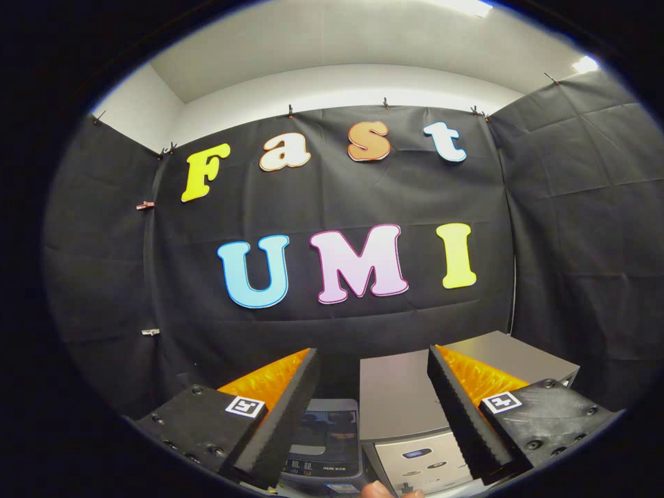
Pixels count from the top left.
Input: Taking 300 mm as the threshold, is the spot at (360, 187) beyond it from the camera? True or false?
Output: true
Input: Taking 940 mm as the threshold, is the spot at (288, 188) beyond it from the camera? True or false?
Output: false
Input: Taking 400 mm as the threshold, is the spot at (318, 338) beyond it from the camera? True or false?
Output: true
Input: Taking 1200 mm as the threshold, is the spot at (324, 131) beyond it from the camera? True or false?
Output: false
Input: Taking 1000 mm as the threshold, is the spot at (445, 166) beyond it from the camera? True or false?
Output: false
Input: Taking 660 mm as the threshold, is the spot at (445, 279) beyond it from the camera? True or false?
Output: false
